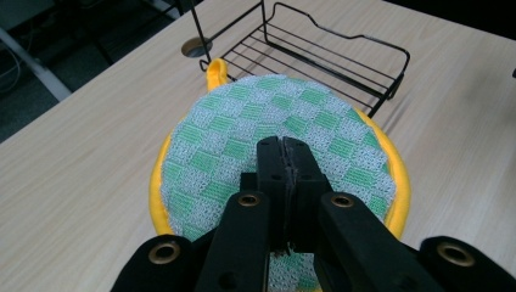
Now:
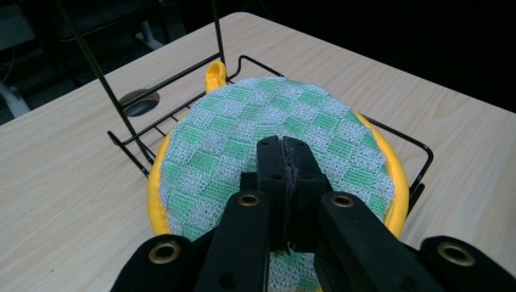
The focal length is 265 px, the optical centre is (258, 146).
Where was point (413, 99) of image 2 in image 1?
[404, 26]
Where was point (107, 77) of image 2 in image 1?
[166, 30]
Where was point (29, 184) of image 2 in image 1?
[142, 106]
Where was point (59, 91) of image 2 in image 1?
[79, 59]
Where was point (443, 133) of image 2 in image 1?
[425, 49]
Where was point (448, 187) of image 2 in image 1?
[424, 83]
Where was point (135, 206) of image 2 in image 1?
hidden
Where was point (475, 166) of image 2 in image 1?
[444, 68]
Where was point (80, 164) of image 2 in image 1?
[171, 91]
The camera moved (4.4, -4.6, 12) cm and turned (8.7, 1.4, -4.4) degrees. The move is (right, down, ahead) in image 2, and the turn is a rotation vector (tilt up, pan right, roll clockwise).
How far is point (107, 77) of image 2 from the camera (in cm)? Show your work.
Same point in image 1: (166, 30)
Lens distortion: small
Without the rotation = (166, 30) rotated by (-8.7, -1.4, 4.4) degrees = (171, 68)
Parallax in x = 171 − 107 = 64 px
Pixels from centre = 171 − 258 = -87 px
Depth = (focal length × move right − pixels from centre × move ahead) / parallax = (265 × 4.4 − (-87) × 12) / 64 = (1166 − (-1044)) / 64 = 2210 / 64 = 34.5 cm
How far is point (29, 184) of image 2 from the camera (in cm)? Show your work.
Same point in image 1: (142, 106)
Lens distortion: small
Without the rotation = (142, 106) rotated by (-8.7, -1.4, 4.4) degrees = (138, 137)
Parallax in x = 138 − 29 = 109 px
Pixels from centre = 138 − 258 = -120 px
Depth = (focal length × move right − pixels from centre × move ahead) / parallax = (265 × 4.4 − (-120) × 12) / 109 = (1166 − (-1440)) / 109 = 2606 / 109 = 23.9 cm
